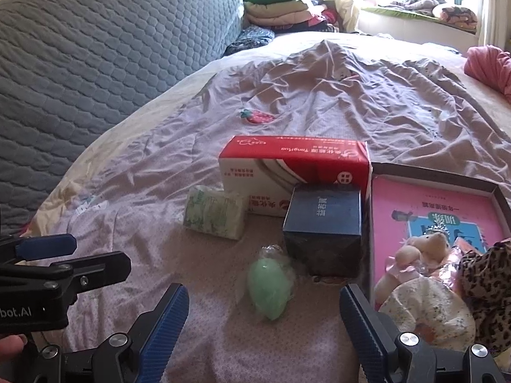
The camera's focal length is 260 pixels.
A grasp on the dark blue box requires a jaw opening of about 7.3 centimetres.
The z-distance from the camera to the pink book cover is 30.2 centimetres.
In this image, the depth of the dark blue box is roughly 23.5 centimetres.
